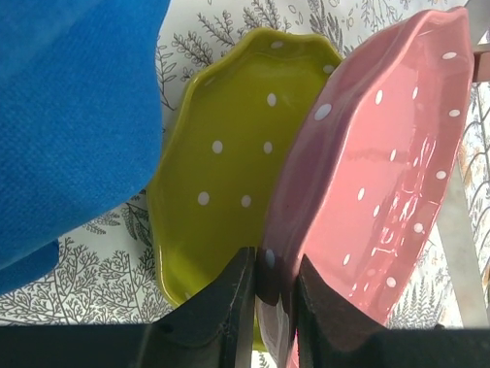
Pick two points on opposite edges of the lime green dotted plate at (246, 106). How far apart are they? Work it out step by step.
True size ~ 15.0 cm
Edge pixels: (165, 294), (281, 33)
Size in pixels = sqrt((281 - 165)**2 + (294 - 33)**2) = 286 px
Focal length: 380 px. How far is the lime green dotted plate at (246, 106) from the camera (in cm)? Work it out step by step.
Distance = focal length * true size / size in pixels = 380 * 15.0 / 286 = 19.9 cm
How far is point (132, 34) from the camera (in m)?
0.07
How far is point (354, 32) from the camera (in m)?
0.28
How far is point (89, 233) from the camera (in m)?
0.17
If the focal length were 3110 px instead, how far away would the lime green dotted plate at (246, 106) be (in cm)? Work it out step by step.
Distance = focal length * true size / size in pixels = 3110 * 15.0 / 286 = 163.1 cm
